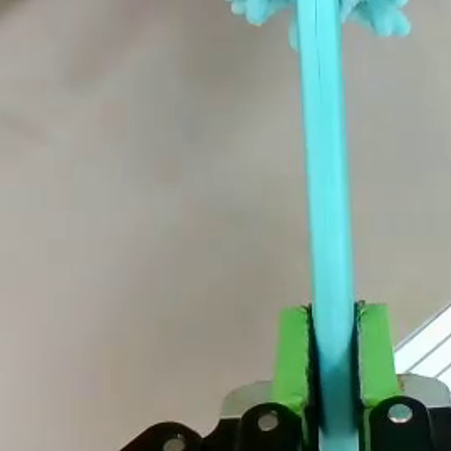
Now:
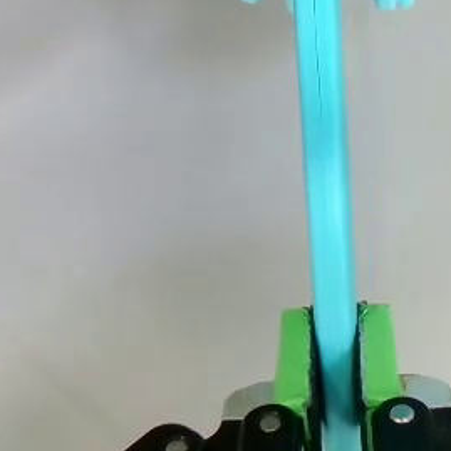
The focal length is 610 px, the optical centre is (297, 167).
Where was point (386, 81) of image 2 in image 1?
out of view
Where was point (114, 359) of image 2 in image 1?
[303, 189]
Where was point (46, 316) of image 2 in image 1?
[240, 177]
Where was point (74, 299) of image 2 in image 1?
[257, 155]
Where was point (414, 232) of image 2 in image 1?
out of view
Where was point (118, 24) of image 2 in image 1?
out of view
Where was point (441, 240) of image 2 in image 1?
out of view
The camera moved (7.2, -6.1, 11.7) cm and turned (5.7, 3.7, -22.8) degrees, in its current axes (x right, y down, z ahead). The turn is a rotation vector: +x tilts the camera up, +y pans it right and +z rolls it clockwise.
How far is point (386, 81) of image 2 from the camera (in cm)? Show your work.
In image 1: out of view, so can't triangulate
Depth ≈ 38.0 cm
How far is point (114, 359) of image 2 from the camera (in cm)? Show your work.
In image 1: (303, 189)
Lens distortion: too large to triangulate
Depth ≈ 35.2 cm
